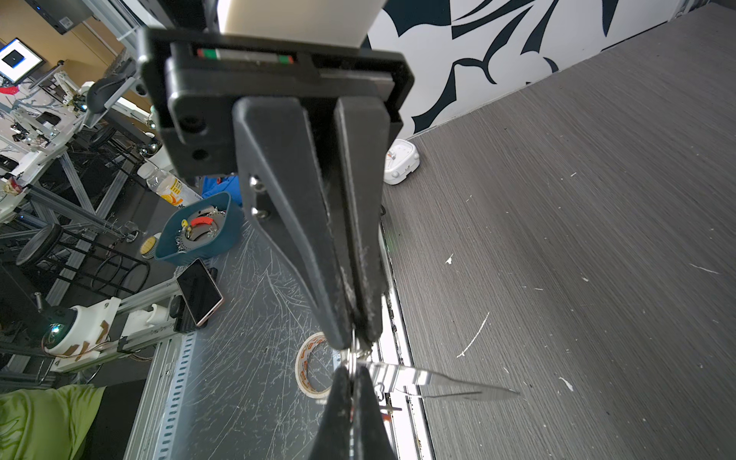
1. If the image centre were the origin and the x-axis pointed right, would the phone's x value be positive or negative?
Negative.
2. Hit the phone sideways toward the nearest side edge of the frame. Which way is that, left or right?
Left.
